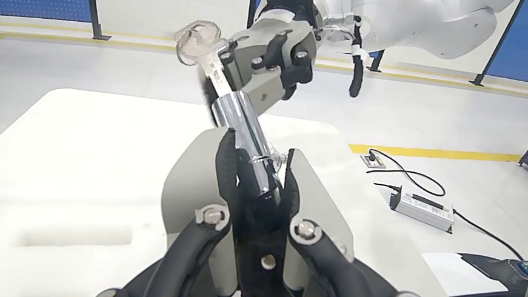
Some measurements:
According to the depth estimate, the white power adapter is 51.8 inches from the camera.
